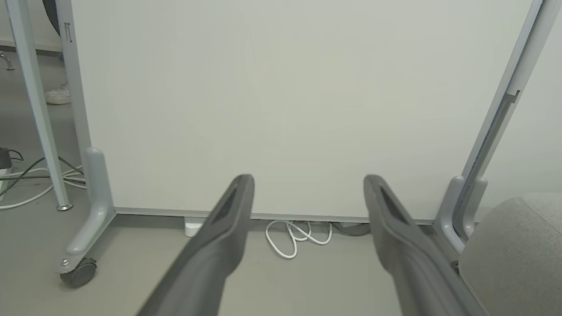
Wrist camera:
- greater camera distance (the surface at (524, 241), the surface at (17, 220)): The surface at (17, 220)
- greater camera distance (the surface at (337, 113), the surface at (309, 243)): The surface at (309, 243)
- estimated depth of the surface at (154, 258): 29.6in
- camera range to the surface at (44, 294): 25.4in
- the surface at (337, 113) / the surface at (309, 243) distance: 15.1in
- distance camera to the surface at (383, 141): 28.9in
- measured distance the surface at (383, 141) to the surface at (44, 294): 32.4in
- 3D dist the surface at (17, 220) to the surface at (524, 241): 46.7in
